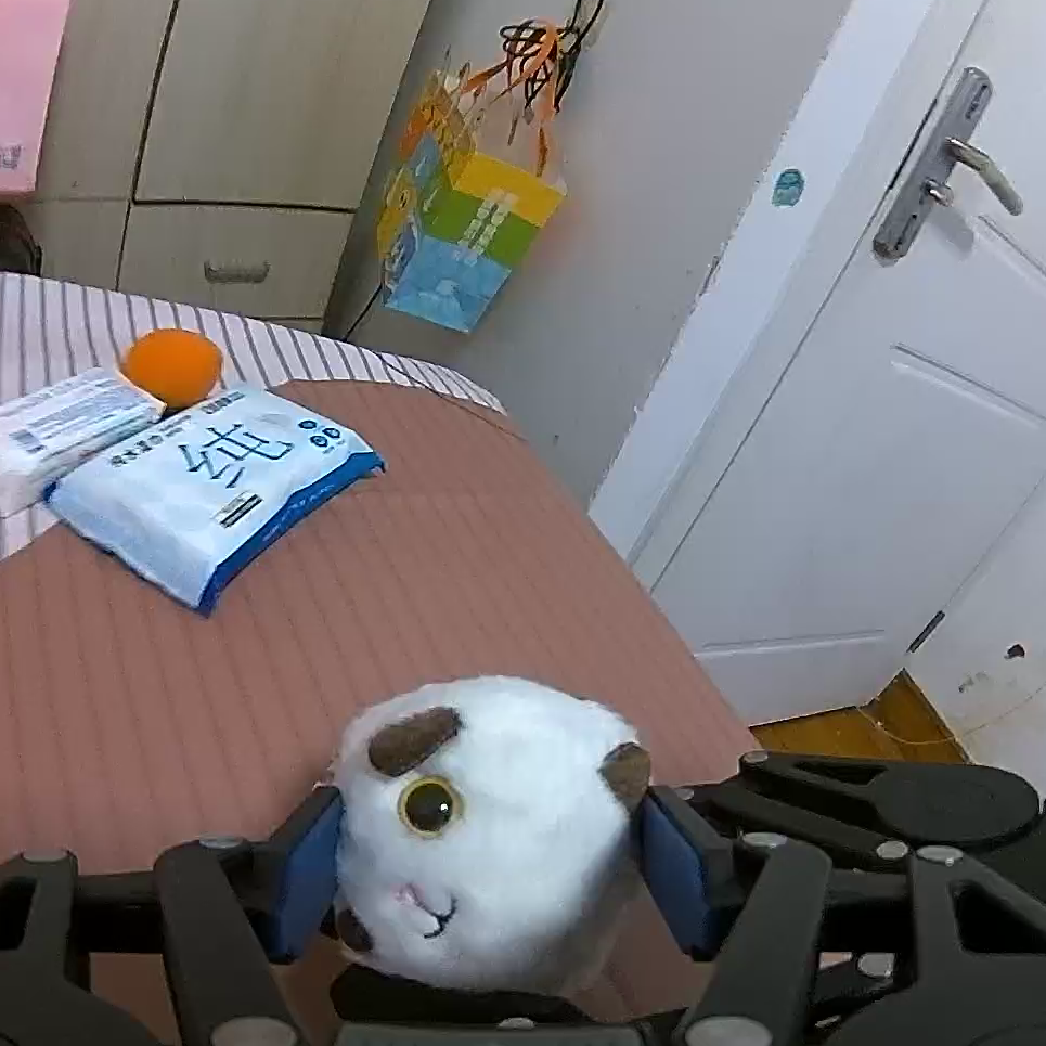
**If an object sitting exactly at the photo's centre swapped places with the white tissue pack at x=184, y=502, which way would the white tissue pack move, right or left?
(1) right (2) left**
(1) right

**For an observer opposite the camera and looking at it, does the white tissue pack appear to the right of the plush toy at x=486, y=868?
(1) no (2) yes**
(2) yes

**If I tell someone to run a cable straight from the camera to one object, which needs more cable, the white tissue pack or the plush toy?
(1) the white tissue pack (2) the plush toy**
(1) the white tissue pack

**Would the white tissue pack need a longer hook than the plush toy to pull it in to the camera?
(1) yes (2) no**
(1) yes

